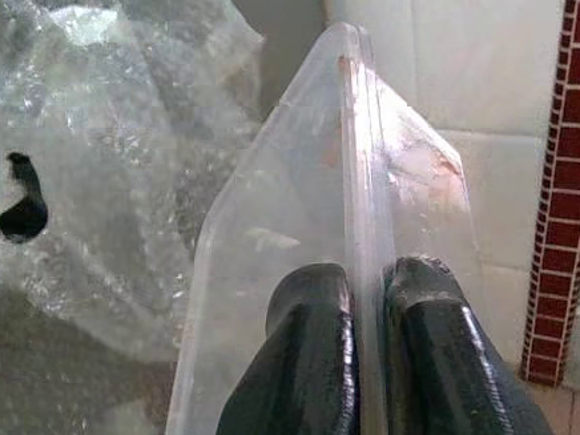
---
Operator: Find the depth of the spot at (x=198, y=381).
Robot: 15.8 centimetres
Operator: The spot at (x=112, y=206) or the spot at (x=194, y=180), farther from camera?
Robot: The spot at (x=194, y=180)
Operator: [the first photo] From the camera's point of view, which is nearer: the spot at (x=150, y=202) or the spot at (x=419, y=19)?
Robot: The spot at (x=150, y=202)
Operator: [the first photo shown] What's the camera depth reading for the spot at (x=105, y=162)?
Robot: 28.2 centimetres
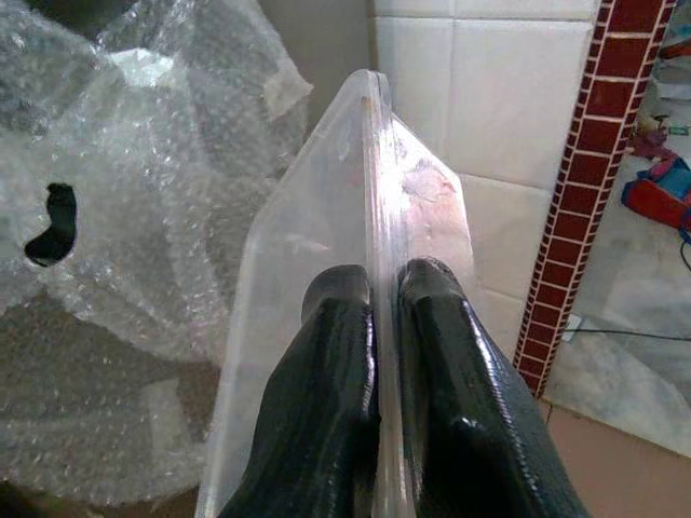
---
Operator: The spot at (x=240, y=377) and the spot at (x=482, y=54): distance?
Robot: 56.7 centimetres
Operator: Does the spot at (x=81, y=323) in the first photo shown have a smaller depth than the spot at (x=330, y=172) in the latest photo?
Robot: No
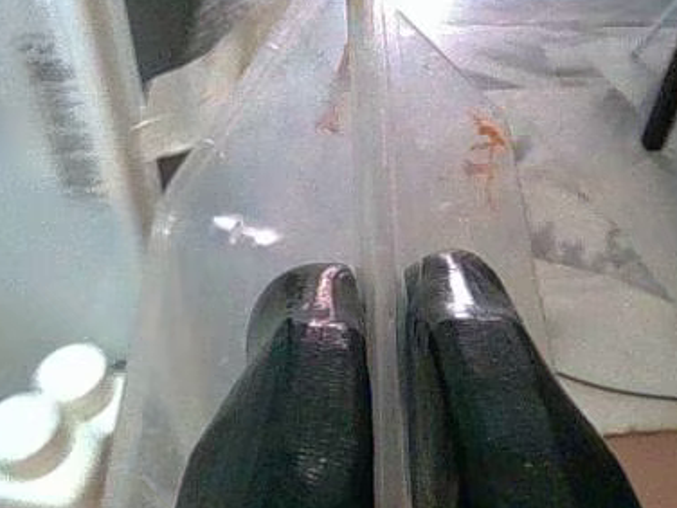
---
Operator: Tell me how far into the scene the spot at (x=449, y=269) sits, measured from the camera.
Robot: 8.9 centimetres
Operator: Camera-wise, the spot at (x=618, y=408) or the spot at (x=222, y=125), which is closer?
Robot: The spot at (x=222, y=125)
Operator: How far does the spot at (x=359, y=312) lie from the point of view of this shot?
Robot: 8.4 centimetres
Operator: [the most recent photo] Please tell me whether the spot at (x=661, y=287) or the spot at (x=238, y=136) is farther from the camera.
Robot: The spot at (x=661, y=287)
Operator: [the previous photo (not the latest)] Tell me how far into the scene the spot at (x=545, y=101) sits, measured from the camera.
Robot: 57.6 centimetres
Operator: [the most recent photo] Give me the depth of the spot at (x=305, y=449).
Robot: 6.3 centimetres
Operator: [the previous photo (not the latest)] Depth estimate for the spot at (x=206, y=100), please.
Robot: 30.0 centimetres
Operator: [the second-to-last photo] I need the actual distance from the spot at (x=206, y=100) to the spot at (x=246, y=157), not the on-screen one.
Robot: 5.1 centimetres
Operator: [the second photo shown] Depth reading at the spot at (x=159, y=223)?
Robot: 27.7 centimetres
